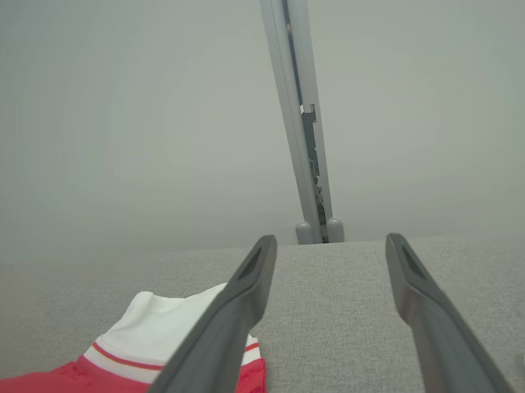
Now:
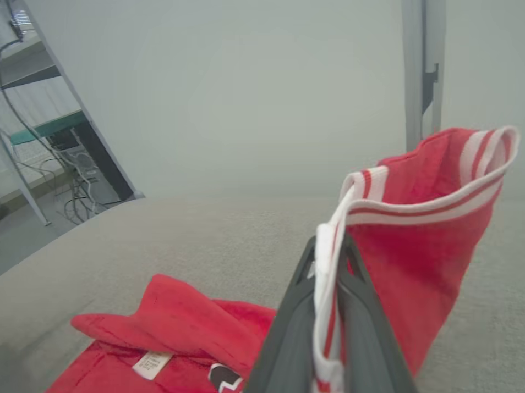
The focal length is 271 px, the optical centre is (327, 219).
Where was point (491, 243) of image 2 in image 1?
[357, 298]
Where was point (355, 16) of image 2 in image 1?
[224, 57]
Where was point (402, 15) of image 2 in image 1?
[271, 57]
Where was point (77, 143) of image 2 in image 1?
out of view
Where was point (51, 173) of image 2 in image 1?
out of view
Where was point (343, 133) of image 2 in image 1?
[229, 174]
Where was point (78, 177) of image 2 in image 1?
out of view
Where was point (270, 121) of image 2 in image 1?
[143, 164]
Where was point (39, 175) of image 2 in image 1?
out of view
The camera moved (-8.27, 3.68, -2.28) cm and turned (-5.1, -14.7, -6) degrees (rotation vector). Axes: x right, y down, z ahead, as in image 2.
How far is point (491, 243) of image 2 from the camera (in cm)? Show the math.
Match in image 1: (357, 298)
Lens distortion: small
Corrected for the turn = (357, 298) rotated by (5.1, 14.7, 6) degrees = (422, 283)
Disparity in x = 422 - 491 = -69 px
Pixels from centre = 422 - 327 = 95 px
Depth = (focal length * move right - pixels from centre * move ahead) / disparity = (271 * (-8.27) - 95 * (-2.28)) / (-69) = (-2241.17 - (-216.6)) / (-69) = -2024.57 / (-69) = 29.3 cm
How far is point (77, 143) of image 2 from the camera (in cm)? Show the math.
Match in image 1: out of view, so can't triangulate
Estimated depth: about 122.5 cm
